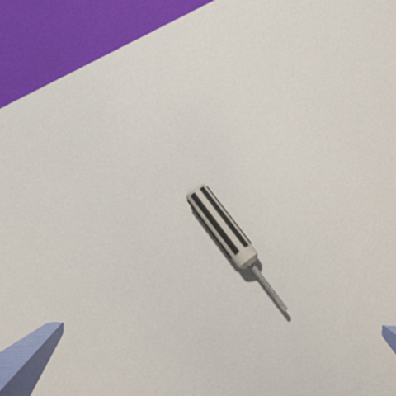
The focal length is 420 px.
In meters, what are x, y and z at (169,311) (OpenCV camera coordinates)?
(-0.018, 0.072, 0.268)

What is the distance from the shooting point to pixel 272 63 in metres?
0.29

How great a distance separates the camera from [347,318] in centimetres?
25.3

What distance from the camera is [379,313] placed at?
0.25 metres

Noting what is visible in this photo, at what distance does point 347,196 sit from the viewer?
0.27m

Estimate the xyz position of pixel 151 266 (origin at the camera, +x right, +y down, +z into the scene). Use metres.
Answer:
(-0.030, 0.044, 0.275)

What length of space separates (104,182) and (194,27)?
0.13 meters

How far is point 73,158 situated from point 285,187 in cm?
14.7

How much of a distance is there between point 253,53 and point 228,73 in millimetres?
22

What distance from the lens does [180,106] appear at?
0.29 meters

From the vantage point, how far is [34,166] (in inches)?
11.79

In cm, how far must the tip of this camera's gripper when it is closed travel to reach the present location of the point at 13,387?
6.6

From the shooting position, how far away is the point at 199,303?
26.6 centimetres

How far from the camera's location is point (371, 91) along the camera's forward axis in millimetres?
278

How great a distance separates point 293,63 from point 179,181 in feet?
0.36

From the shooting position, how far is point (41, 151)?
11.84 inches

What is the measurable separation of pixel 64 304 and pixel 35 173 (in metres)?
0.09

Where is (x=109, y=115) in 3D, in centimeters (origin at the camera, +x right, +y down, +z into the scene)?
(-6.3, -5.8, 29.9)

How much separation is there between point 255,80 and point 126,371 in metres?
0.21
